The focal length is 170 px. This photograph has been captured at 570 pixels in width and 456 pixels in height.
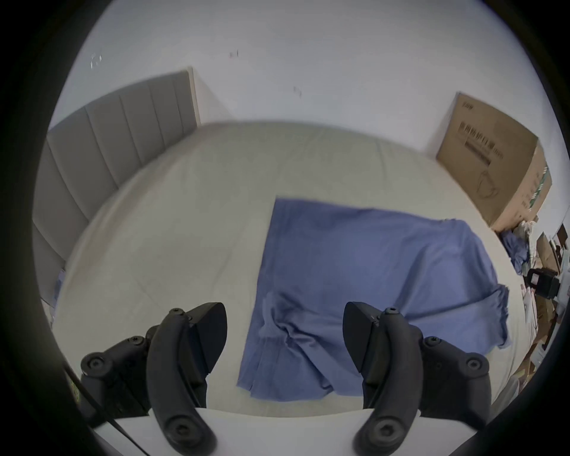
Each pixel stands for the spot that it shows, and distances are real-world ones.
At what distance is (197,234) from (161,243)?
0.077 meters

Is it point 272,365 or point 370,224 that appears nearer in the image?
point 272,365

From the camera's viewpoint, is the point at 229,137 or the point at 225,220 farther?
the point at 229,137

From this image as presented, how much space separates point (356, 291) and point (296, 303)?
9.0cm

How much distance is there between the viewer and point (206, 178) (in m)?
0.394

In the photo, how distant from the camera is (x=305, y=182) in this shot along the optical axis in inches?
15.27

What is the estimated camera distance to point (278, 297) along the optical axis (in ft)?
0.705

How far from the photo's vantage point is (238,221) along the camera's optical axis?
301 millimetres

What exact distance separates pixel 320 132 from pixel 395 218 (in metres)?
0.542

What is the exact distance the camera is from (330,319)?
0.196 m

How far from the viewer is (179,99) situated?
574mm

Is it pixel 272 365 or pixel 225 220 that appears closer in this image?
pixel 272 365

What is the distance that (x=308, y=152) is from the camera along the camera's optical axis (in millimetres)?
505

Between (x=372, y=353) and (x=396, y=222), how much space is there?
1.086 ft

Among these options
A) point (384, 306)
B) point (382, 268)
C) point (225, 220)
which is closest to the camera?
point (384, 306)

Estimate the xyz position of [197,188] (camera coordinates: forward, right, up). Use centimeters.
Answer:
(36.8, -21.3, 9.8)

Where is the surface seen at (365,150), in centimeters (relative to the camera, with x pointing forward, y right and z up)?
(56.8, 31.5, 30.6)

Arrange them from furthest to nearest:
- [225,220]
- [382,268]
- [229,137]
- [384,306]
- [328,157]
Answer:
1. [229,137]
2. [328,157]
3. [225,220]
4. [382,268]
5. [384,306]

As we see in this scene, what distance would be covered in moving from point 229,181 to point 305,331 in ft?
1.157

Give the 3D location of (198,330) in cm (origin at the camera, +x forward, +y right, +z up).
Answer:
(7.0, -4.6, -5.3)

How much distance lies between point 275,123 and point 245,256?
2.500 ft

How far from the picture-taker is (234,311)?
0.653ft

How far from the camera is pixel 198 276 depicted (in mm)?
227
